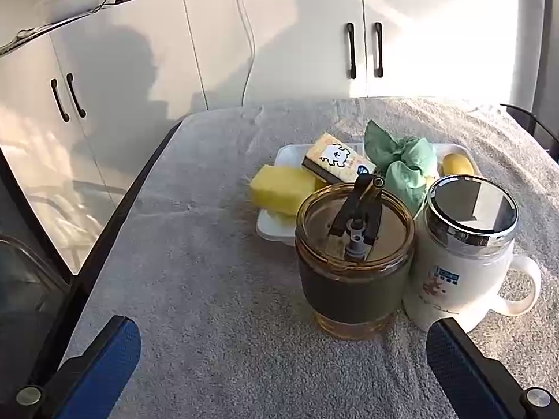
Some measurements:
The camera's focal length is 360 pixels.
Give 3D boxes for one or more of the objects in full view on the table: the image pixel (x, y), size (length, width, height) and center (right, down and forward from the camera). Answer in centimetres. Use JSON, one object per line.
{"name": "amber glass cup", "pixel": [351, 300], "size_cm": [8.3, 7.6, 10.9], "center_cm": [6.0, 5.4, 27.9]}

